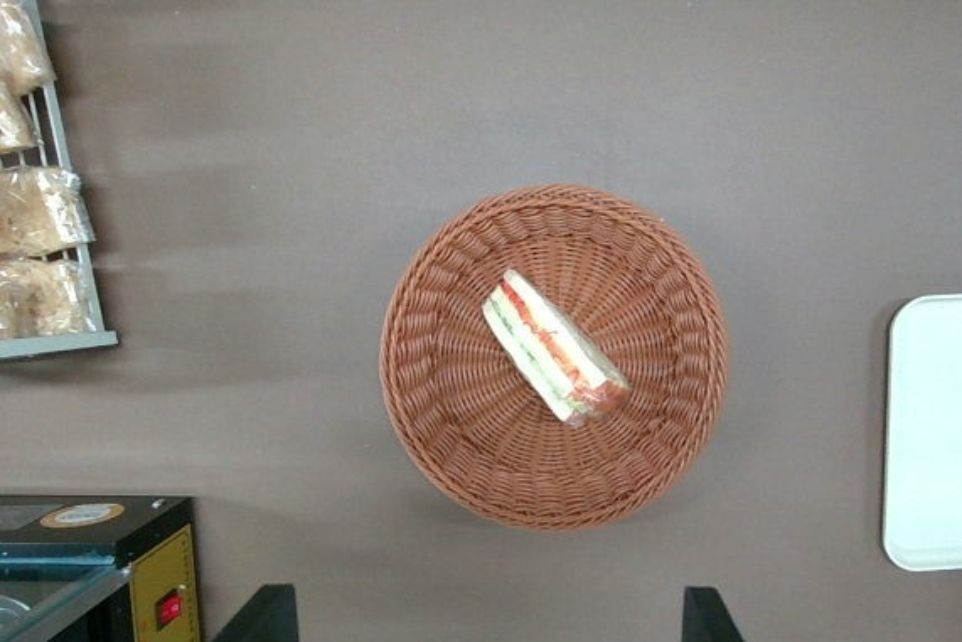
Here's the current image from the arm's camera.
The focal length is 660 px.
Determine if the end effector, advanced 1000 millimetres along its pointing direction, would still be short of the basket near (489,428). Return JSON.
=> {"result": false}
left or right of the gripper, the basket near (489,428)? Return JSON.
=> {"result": "left"}
